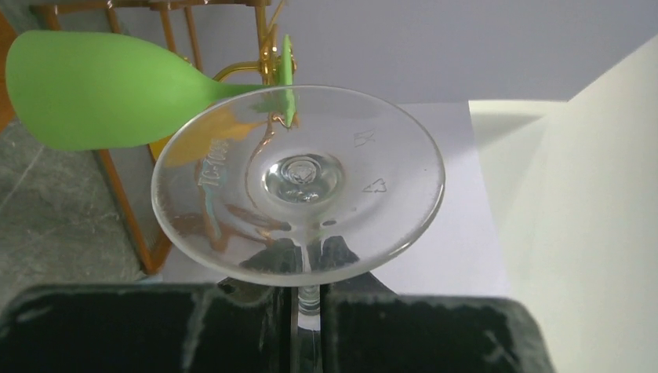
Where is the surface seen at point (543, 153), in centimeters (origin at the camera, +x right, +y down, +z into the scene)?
(66.6, -10.2, 104.7)

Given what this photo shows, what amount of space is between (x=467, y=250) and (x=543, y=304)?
0.287 metres

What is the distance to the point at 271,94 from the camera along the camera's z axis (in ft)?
0.319

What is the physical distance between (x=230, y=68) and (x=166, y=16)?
0.821 ft

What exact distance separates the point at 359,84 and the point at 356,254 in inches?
35.70

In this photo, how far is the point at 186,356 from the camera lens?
30 millimetres

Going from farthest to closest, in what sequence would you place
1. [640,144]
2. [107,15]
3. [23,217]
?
[640,144]
[107,15]
[23,217]

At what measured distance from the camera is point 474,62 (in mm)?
862

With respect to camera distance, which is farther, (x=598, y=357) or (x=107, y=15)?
(x=598, y=357)

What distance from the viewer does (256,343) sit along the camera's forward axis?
4.8 centimetres

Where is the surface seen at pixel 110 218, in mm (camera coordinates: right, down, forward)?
(-388, 57, 596)

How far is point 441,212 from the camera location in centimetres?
91.8

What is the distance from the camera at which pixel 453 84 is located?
0.936 m

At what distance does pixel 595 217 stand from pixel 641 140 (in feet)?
1.042

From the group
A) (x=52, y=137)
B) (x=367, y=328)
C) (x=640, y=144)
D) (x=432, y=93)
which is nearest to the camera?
(x=367, y=328)

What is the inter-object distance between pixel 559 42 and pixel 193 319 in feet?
3.369

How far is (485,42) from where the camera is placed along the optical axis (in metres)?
0.797

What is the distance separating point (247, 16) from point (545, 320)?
42.25 inches

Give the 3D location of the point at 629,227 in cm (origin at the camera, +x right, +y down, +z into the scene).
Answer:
(91.4, 12.4, 102.0)

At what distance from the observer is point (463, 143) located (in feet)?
3.243

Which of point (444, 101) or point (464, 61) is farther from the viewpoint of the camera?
point (444, 101)

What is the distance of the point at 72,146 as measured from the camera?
0.231m

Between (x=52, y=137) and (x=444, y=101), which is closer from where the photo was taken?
(x=52, y=137)
